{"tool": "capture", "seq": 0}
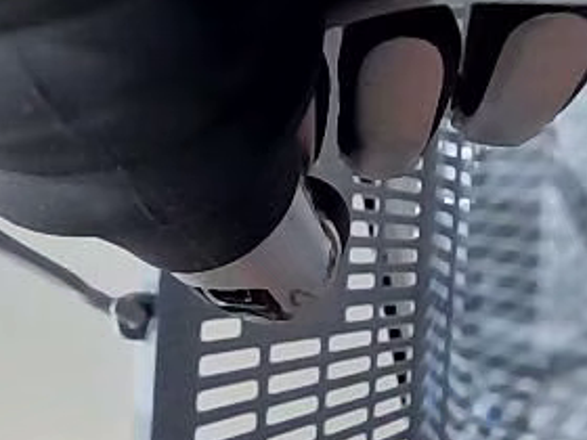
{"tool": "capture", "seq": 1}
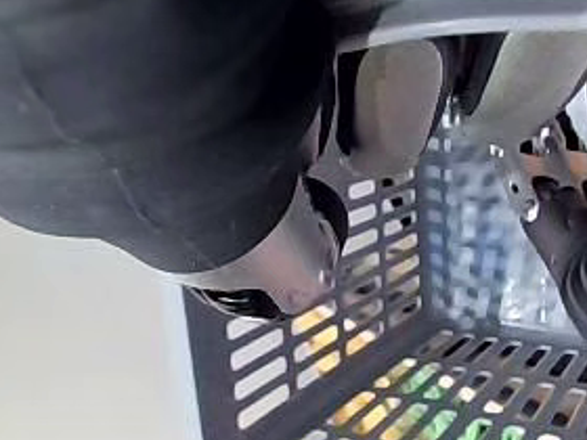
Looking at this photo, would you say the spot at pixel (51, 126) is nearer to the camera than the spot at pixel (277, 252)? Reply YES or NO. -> YES
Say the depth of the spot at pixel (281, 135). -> approx. 7.4 cm
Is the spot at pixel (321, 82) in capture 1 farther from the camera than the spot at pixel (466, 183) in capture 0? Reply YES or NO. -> NO
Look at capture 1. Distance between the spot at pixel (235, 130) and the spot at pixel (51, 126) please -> approx. 1.9 cm
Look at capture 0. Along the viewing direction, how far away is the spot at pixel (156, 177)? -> approx. 6.9 cm
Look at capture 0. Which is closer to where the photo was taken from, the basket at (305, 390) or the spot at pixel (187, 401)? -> the spot at pixel (187, 401)
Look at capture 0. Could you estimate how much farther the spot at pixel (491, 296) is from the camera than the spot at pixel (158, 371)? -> approx. 9.9 cm
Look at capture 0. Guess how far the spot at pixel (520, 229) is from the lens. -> approx. 35.2 cm
